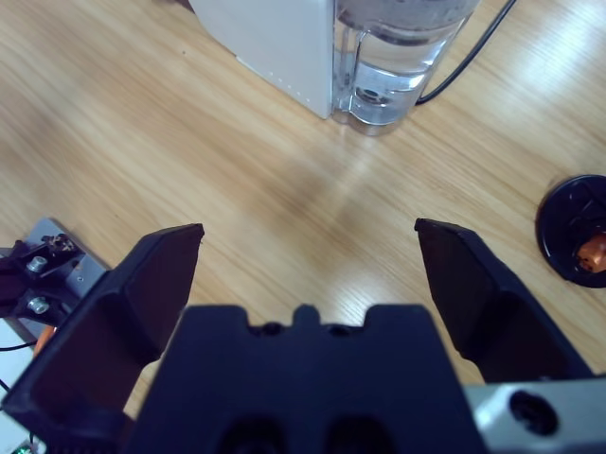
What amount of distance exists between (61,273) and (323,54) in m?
0.334

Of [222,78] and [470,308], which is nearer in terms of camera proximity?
[470,308]

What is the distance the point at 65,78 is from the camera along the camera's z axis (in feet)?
1.071

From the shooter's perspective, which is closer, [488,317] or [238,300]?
[488,317]

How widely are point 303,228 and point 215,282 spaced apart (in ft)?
0.358

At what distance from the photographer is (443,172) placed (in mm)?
287

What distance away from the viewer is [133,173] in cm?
31.2

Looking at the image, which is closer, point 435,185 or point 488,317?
point 488,317

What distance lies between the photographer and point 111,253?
307mm

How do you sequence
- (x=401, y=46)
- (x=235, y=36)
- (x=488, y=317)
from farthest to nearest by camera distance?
(x=235, y=36) > (x=401, y=46) > (x=488, y=317)

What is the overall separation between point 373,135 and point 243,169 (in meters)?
0.142

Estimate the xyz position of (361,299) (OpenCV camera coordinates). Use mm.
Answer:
(52, 61, 285)

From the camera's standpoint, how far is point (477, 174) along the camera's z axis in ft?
0.934

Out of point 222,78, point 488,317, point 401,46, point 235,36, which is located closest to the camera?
point 488,317

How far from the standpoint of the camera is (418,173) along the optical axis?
0.289 meters

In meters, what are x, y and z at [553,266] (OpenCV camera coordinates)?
(0.234, 0.026, 0.267)

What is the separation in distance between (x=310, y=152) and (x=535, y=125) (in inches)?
9.12

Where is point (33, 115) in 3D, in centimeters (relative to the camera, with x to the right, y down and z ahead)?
(-33.3, -15.0, 32.7)

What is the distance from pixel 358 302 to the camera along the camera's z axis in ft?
0.936

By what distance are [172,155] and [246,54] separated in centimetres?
13.2

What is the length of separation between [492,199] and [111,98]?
0.432 metres

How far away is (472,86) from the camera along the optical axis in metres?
0.290

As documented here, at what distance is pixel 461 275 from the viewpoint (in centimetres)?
9.3
